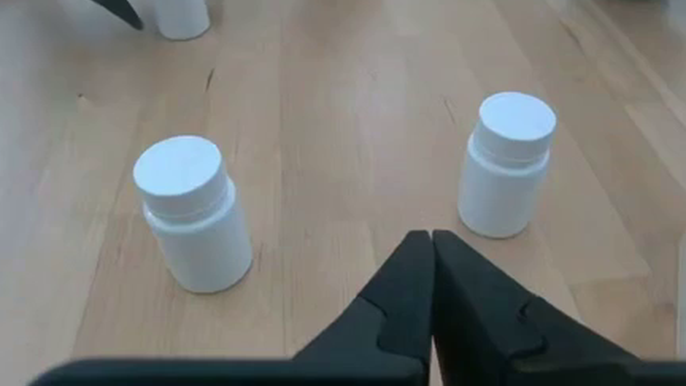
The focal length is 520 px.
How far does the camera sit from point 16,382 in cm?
23.0

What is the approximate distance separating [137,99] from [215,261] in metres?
0.18

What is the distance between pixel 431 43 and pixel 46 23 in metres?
0.32

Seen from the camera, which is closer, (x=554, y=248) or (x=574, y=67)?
(x=554, y=248)

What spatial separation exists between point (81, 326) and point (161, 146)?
0.309ft

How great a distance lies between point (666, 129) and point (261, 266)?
0.901 feet

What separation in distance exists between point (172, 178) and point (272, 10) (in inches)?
10.86

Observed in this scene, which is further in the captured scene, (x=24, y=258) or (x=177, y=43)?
(x=177, y=43)

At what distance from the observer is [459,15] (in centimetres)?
43.2

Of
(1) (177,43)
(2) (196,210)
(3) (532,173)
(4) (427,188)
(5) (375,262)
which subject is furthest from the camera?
(1) (177,43)

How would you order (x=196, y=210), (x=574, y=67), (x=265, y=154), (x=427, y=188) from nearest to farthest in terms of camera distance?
(x=196, y=210) → (x=427, y=188) → (x=265, y=154) → (x=574, y=67)

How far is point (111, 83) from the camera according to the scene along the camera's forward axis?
0.38 meters

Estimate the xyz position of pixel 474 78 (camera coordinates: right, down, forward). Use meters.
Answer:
(0.096, -0.084, 0.369)

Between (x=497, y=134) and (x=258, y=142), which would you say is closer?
(x=497, y=134)

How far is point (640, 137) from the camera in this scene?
0.32 meters

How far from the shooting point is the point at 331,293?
0.25 metres

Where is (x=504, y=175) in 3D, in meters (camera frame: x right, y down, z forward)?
(0.077, -0.008, 0.239)

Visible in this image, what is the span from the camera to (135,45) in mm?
411

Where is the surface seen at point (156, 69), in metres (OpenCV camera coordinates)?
(-0.137, -0.092, 0.388)

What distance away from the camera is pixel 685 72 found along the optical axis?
36.8 centimetres

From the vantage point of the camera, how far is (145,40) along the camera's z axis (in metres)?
0.42

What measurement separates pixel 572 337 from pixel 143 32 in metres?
0.43

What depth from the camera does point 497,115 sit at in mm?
237
